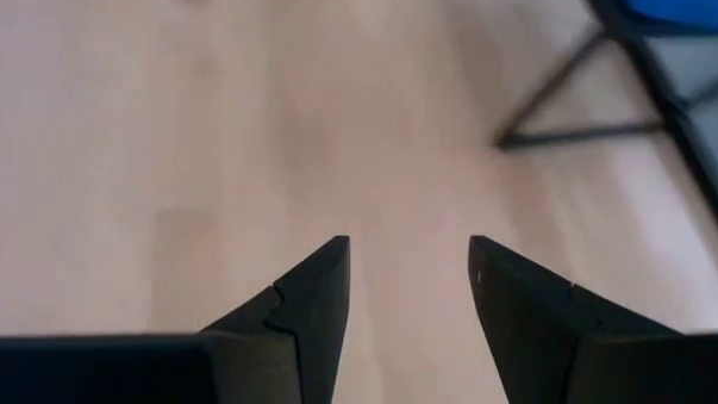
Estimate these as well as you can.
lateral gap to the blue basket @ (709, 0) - right: 18.5 centimeters
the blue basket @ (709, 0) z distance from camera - 22.8 centimeters
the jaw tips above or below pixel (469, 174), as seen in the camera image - below
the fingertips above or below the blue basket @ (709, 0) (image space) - below
